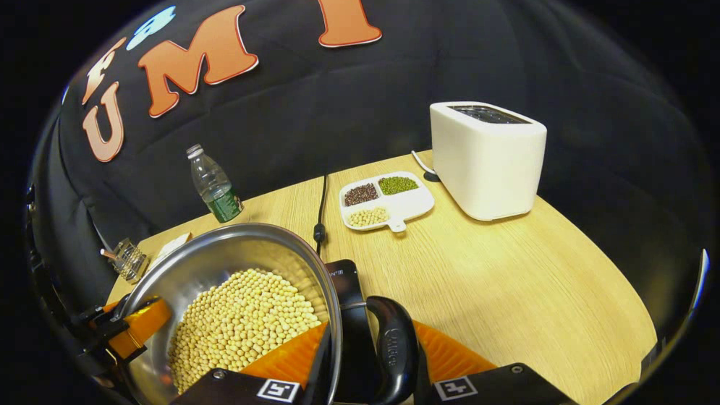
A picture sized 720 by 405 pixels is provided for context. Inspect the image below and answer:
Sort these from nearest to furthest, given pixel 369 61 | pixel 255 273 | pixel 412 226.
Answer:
pixel 255 273 < pixel 412 226 < pixel 369 61

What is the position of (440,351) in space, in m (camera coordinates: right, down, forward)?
(0.039, 0.080, 0.084)

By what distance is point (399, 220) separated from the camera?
1.066 ft

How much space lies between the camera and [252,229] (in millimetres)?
200

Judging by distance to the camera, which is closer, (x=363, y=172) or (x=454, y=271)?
(x=454, y=271)

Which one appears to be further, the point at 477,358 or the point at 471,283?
the point at 471,283

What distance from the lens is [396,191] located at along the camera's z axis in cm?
39.7

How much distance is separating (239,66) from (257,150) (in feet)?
0.897

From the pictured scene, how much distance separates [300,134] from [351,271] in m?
0.466

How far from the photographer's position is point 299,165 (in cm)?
61.7

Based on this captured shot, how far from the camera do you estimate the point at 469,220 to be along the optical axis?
0.305 meters

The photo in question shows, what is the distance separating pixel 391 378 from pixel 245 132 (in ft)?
2.075

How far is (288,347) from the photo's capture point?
0.302 feet

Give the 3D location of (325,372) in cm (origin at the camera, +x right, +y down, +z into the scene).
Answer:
(-1.6, 8.5, 7.5)

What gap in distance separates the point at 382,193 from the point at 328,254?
156 millimetres

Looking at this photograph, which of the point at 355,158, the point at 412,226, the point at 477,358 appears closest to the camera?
the point at 477,358

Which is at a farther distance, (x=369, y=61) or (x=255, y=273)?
(x=369, y=61)

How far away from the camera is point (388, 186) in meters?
0.419

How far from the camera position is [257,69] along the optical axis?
43.2 cm

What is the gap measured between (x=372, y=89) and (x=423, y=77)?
0.142 meters

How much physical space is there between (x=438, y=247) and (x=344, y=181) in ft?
0.973

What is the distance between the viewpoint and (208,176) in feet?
1.127

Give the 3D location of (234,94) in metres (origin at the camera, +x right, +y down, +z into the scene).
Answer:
(-0.315, -0.317, 0.456)
